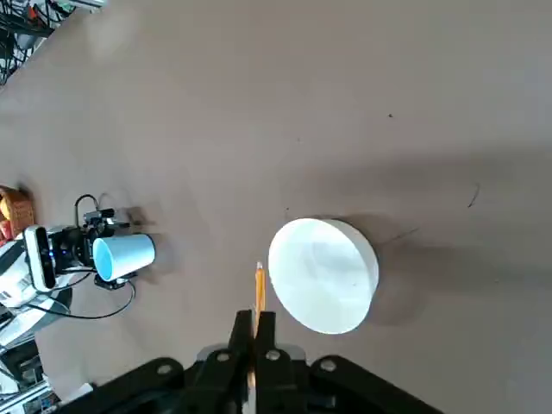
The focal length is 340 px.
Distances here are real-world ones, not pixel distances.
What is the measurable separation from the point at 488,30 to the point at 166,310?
0.62 metres

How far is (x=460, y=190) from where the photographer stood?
0.27m

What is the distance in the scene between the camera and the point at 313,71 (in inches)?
13.24

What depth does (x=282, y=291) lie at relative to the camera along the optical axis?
36.8 centimetres

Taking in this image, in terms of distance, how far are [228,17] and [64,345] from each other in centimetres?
120.7

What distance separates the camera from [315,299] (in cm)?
36.6

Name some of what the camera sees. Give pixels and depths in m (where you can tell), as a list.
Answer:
- plate [323,274]: 0.371 m
- brush [260,289]

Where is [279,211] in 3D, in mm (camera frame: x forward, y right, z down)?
(403, 2, 4)

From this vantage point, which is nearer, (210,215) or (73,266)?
(210,215)

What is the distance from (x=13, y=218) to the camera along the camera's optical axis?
0.97 meters

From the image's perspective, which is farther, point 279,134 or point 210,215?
point 210,215

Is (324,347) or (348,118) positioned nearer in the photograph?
(348,118)

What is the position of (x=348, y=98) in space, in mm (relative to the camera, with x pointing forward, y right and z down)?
(319, 68, -105)

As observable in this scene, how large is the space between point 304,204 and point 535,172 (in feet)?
0.69

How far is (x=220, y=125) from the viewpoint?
1.434ft

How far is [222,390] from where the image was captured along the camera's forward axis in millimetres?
88

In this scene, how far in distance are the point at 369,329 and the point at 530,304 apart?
0.486ft

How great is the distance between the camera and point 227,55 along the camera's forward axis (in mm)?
405
